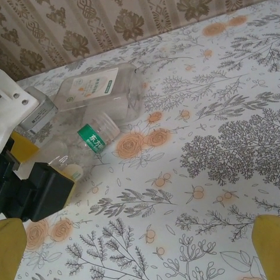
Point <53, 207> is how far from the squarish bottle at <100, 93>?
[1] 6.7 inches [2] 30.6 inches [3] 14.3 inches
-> [1]
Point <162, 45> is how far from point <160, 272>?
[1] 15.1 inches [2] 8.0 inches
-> [1]
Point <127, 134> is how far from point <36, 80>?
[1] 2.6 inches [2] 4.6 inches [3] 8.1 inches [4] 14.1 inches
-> [4]
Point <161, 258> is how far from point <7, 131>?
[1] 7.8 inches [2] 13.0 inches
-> [1]
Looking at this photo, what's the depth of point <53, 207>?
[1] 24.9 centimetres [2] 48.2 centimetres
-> [1]
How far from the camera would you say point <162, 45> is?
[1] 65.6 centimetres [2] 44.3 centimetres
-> [2]
